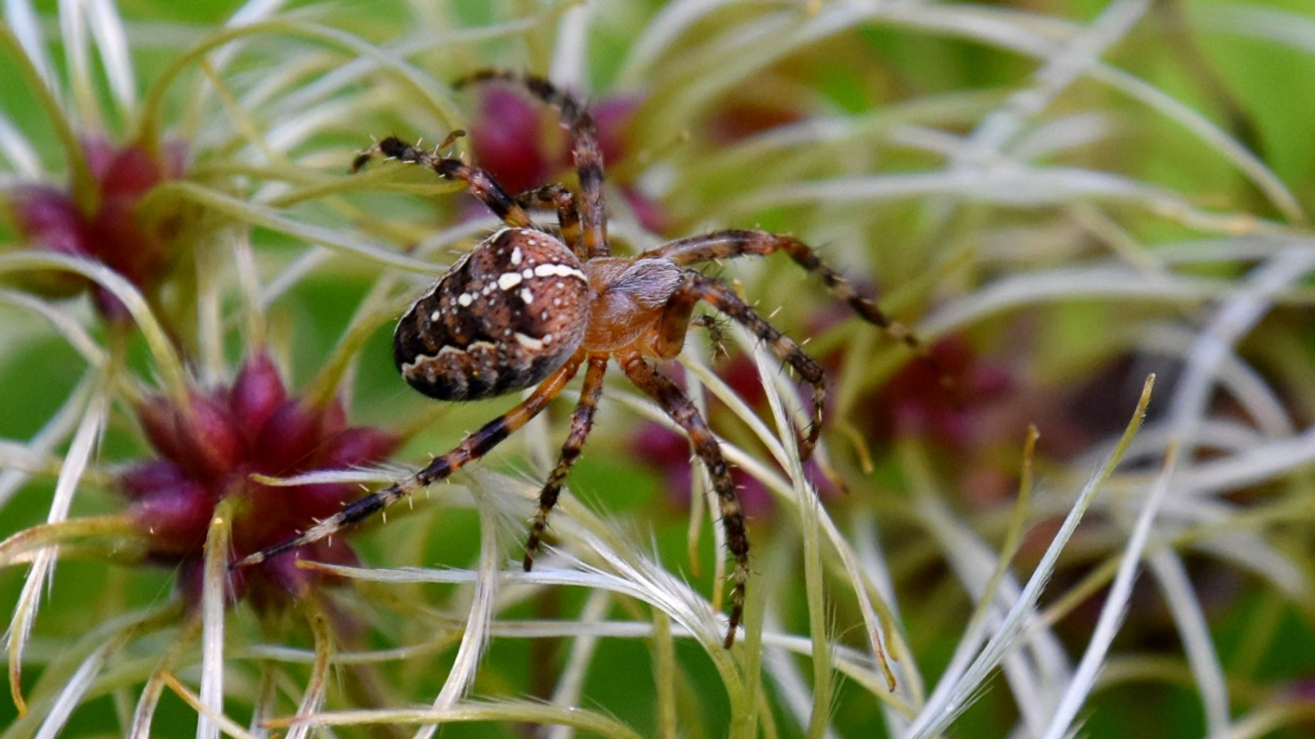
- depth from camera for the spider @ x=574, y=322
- 3.9 inches
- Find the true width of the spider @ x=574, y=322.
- 0.9 inches
